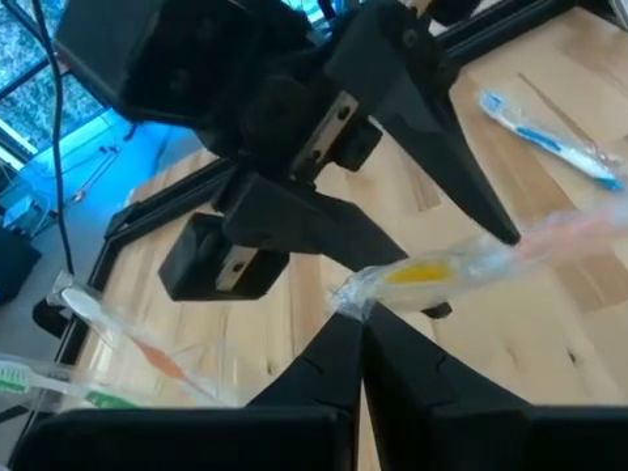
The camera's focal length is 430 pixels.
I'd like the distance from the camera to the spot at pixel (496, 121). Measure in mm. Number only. 427
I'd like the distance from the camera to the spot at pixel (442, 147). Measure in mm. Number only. 123
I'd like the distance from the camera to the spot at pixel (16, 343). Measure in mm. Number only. 2708
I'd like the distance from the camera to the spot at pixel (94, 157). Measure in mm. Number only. 4243
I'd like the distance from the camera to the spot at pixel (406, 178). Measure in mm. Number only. 442
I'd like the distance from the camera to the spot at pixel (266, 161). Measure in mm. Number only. 165
